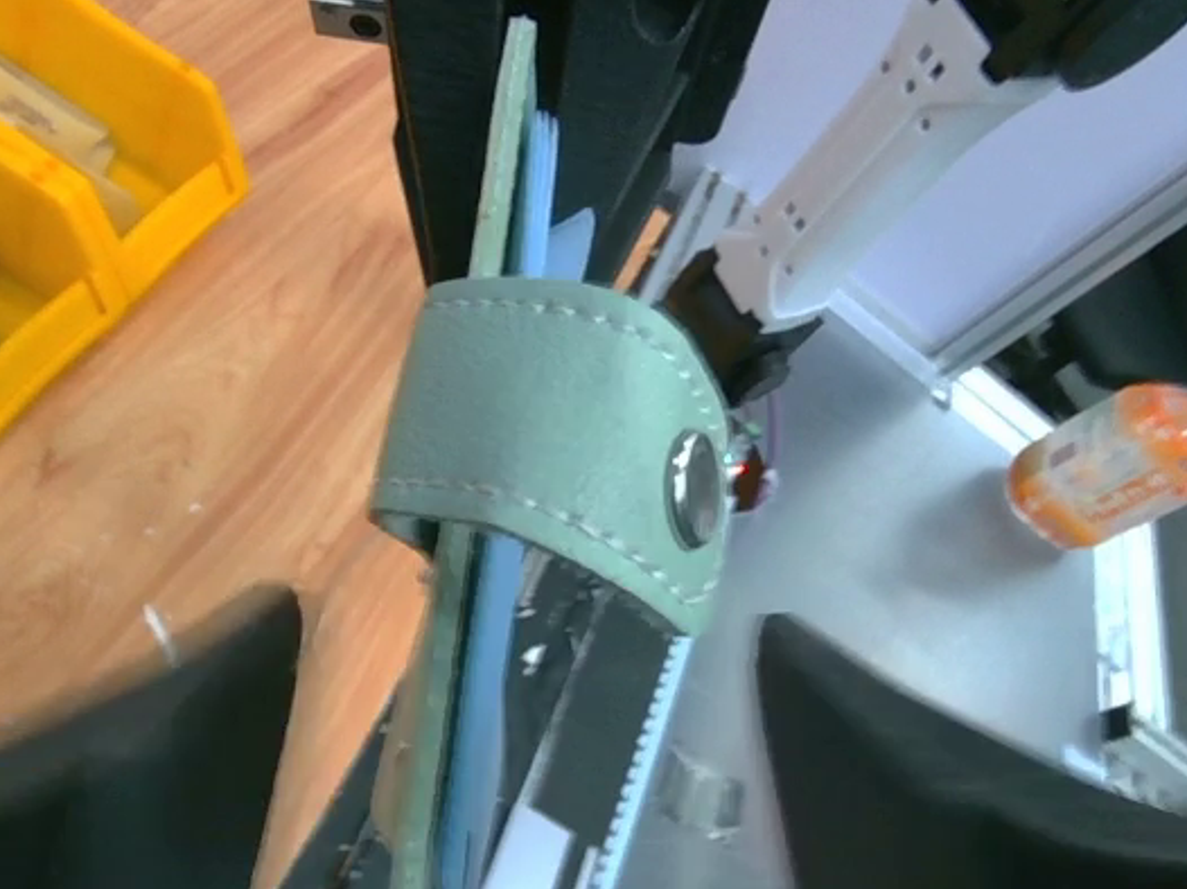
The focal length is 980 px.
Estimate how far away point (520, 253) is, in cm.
12.5
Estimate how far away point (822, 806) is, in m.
0.123
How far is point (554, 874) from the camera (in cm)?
49.7
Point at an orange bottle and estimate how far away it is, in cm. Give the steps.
Position in the image: (1136, 456)
Opposite edges: (1116, 393), (1174, 508)
Span in pixels = sqrt((1174 - 1116)^2 + (508 - 393)^2) = 129 px
Physical span: about 10.7 cm
Distance = focal length * physical span / span in pixels = 980 * 10.7 / 129 = 81.3 cm
